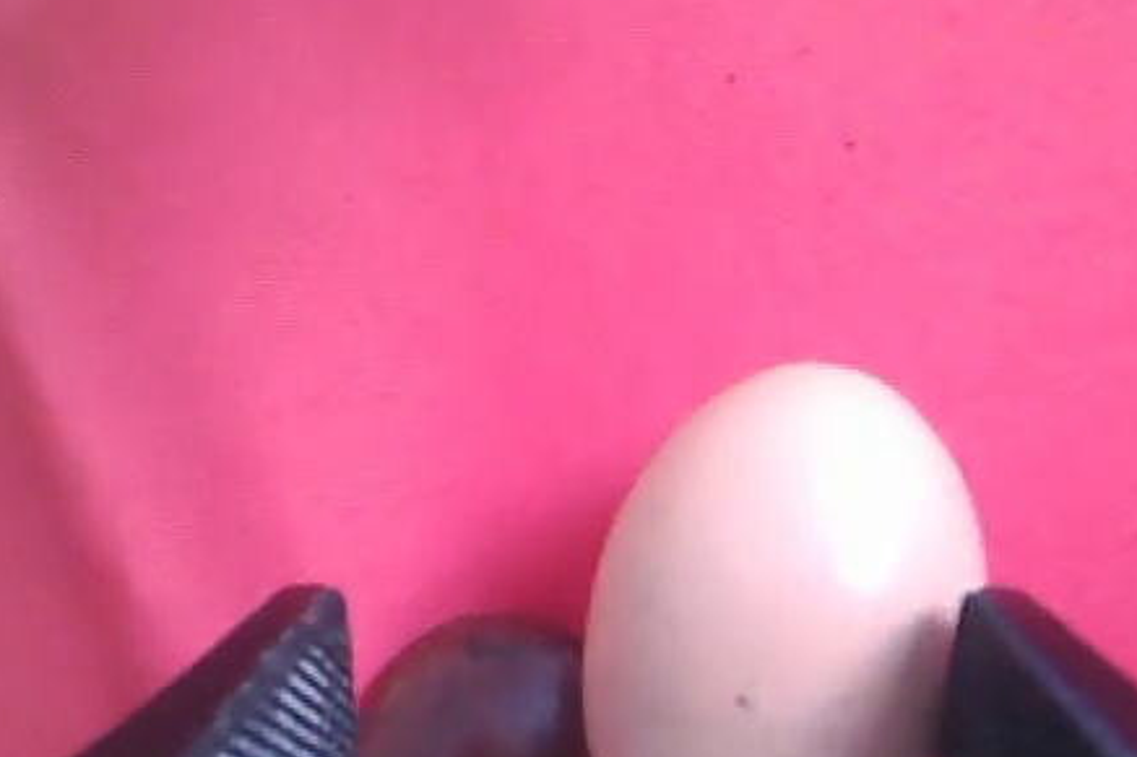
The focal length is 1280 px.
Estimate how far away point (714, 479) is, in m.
0.122
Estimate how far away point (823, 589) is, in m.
0.115
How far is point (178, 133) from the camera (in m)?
0.175
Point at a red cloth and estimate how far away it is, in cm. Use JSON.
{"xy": [334, 133], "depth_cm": 17.2}
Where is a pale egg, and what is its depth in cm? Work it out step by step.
Position in the image: (792, 557)
Edge pixels: (594, 593), (944, 686)
Span in pixels = sqrt((944 - 594)**2 + (686 - 593)**2) = 362 px
Physical span ~ 3.4 cm
Distance from the camera = focal length * physical span / span in pixels = 1280 * 3.4 / 362 = 12.0 cm
